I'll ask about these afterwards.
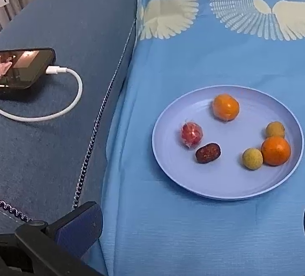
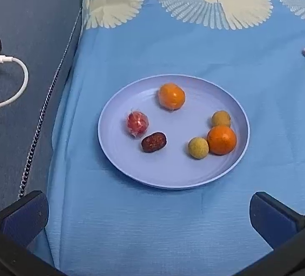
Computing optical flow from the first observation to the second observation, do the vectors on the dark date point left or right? left
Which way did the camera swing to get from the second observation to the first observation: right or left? left
